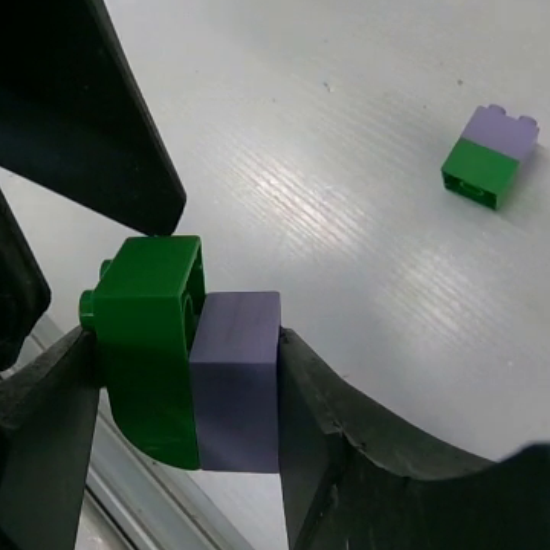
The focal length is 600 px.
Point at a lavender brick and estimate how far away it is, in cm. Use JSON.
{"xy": [234, 349], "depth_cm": 12.8}
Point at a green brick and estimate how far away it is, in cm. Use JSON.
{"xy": [478, 173], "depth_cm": 29.6}
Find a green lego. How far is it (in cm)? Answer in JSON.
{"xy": [142, 307], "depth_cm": 12.4}
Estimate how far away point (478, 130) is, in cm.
30.0
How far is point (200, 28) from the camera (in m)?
0.42
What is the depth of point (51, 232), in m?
0.44
